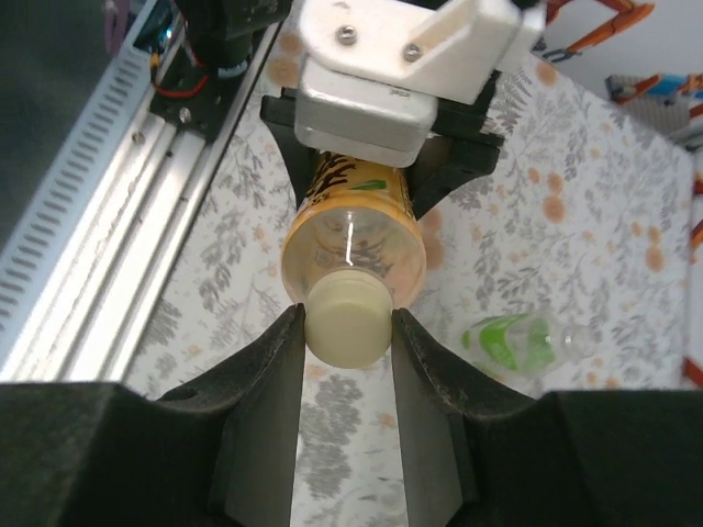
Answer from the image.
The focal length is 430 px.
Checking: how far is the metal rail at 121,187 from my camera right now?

The metal rail at 121,187 appears at a camera distance of 412 millimetres.

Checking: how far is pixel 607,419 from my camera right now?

Pixel 607,419 appears at a camera distance of 32 millimetres.

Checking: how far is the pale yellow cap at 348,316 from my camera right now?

The pale yellow cap at 348,316 appears at a camera distance of 148 millimetres.

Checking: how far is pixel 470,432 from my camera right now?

Pixel 470,432 appears at a camera distance of 53 millimetres.

